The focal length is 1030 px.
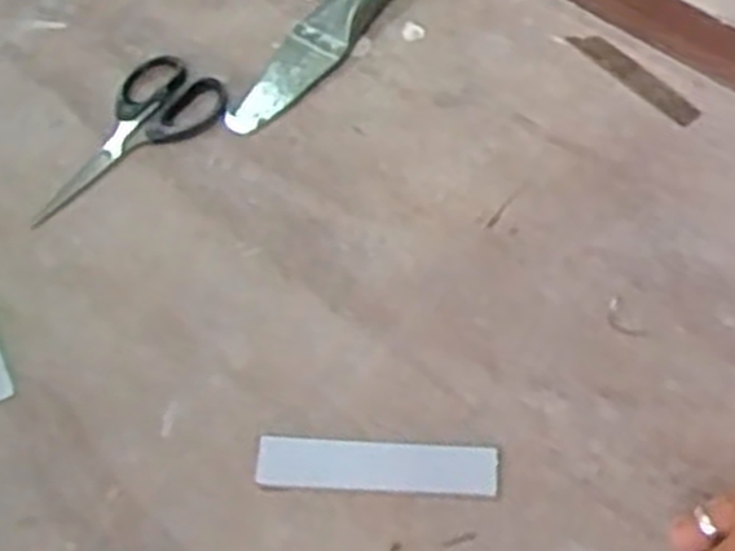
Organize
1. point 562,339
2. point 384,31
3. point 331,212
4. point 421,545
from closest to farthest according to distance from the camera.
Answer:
point 421,545 < point 562,339 < point 331,212 < point 384,31

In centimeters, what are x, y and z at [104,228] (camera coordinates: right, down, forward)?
(-14.3, -2.6, 55.7)

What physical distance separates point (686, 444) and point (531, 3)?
0.296 metres

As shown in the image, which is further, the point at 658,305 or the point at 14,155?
the point at 14,155

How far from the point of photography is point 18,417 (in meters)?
0.495

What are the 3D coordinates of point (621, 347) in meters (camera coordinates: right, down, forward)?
(0.122, 0.034, 0.500)

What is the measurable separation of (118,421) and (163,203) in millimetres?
132

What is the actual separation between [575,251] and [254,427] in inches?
7.30

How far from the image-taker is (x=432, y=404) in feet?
1.601

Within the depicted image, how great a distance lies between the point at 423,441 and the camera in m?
0.477

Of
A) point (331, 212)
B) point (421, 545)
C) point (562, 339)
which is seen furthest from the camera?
point (331, 212)

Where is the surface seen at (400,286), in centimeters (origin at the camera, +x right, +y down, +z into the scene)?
(1.7, 0.6, 52.7)

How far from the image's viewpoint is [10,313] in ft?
1.744

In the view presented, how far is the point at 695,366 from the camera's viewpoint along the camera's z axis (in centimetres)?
49.1

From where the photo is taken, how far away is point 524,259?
531 mm

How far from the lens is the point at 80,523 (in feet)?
1.518

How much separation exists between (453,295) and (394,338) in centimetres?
3.9

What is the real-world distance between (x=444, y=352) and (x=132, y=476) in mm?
159

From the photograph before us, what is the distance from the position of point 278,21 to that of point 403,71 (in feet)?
0.307

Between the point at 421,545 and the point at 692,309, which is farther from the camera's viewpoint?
the point at 692,309

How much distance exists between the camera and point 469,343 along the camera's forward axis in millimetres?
505

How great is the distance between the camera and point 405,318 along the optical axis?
20.30 inches

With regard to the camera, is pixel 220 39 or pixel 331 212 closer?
pixel 331 212
